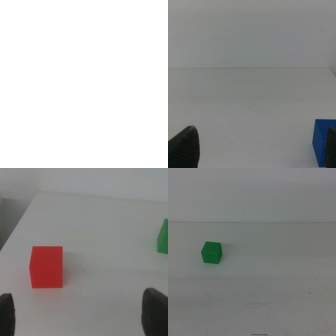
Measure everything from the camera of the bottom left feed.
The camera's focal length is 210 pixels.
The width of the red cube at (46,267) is 50 millimeters.
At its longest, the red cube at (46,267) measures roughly 70 millimeters.
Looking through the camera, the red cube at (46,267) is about 318 millimeters away.
